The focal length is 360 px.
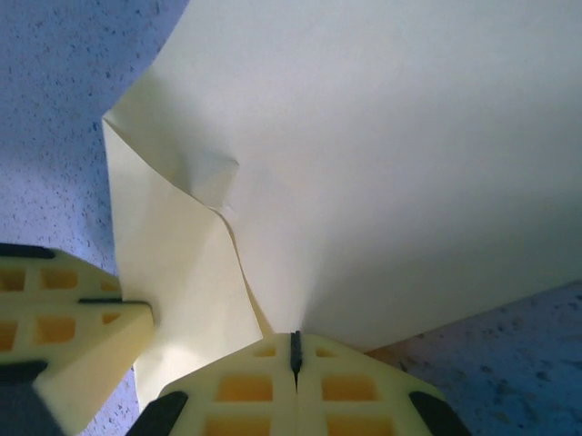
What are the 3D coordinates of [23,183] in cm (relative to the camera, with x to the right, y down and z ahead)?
(-19.0, -2.7, 24.8)

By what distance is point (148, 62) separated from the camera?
13.8 cm

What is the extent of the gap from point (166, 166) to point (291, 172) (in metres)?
0.051

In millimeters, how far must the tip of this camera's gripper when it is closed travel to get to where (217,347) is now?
38

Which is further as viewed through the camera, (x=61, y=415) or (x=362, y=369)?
(x=61, y=415)

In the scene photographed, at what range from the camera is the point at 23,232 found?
0.258m

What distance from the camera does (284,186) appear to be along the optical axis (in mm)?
98

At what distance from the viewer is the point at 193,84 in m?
0.118

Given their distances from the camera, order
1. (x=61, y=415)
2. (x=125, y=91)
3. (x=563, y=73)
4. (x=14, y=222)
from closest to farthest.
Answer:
(x=563, y=73) < (x=61, y=415) < (x=125, y=91) < (x=14, y=222)

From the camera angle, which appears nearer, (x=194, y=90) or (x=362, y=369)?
(x=362, y=369)

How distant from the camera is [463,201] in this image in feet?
0.237

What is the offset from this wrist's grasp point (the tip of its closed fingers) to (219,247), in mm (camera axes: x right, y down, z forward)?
(-25, -26, 21)

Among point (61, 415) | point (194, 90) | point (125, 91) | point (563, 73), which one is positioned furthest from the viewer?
point (125, 91)

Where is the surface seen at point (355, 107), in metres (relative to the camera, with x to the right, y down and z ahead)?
(0.015, -0.027, 0.085)

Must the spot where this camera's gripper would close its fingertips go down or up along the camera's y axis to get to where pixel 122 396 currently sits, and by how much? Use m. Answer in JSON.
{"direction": "down", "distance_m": 0.053}

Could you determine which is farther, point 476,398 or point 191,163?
point 191,163

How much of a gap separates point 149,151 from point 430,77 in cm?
9.4

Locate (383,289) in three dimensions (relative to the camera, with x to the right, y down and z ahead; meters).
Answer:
(0.022, 0.016, 0.085)

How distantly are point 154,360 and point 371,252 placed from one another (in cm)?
9.9

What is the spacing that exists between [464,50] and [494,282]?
0.046 metres

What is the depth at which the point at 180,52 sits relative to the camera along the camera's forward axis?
12.2cm

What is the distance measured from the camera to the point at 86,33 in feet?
0.554

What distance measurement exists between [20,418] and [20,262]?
0.152 feet

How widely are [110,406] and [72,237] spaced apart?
95mm

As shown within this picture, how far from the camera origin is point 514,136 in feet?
0.215

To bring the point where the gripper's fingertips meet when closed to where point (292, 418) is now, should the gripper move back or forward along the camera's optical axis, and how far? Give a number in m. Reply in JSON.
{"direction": "back", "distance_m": 0.037}

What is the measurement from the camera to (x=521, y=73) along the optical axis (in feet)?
0.210
